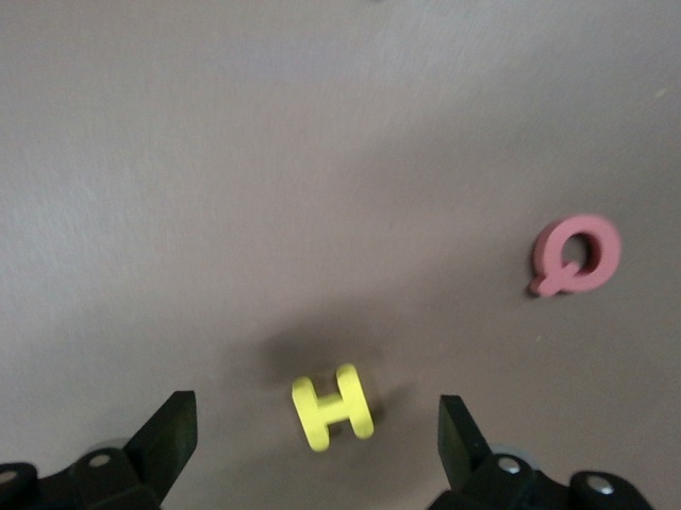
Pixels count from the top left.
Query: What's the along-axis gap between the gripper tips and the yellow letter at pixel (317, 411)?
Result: 0.9 centimeters
